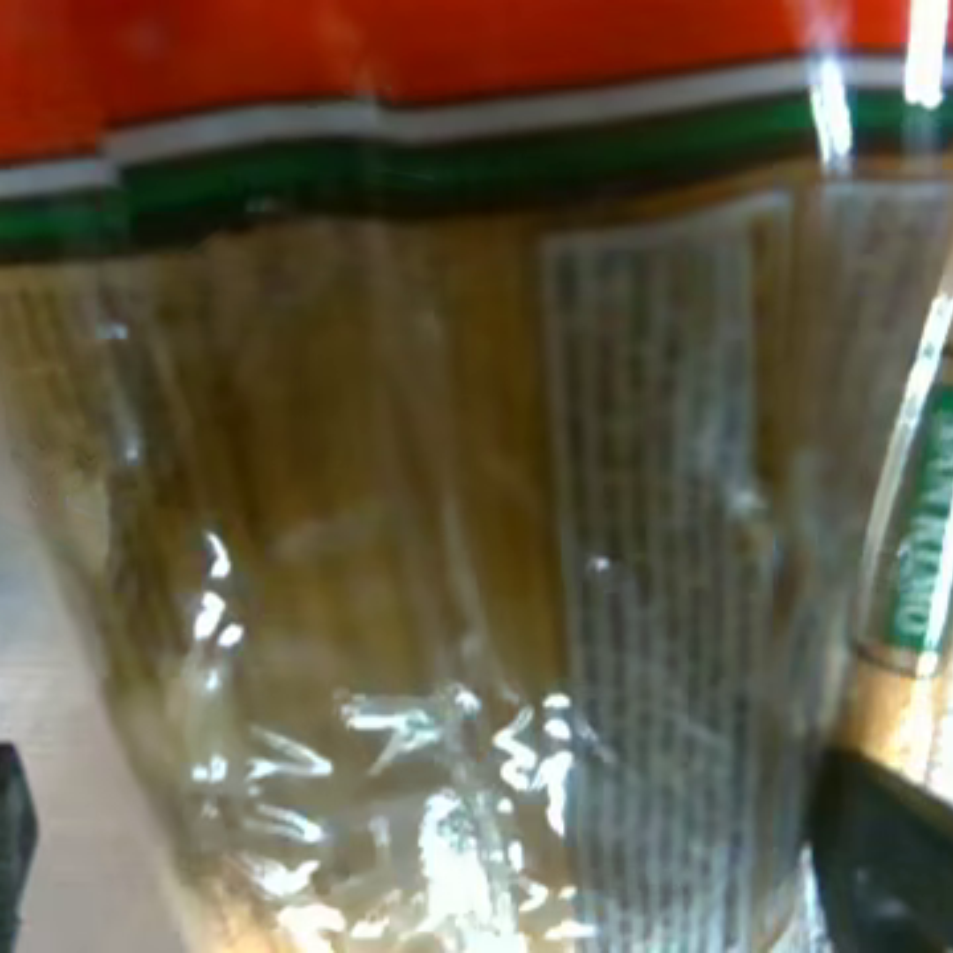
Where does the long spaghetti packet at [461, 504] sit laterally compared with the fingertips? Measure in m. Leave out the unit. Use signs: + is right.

0.004

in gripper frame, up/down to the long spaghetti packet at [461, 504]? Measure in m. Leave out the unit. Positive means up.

0.034

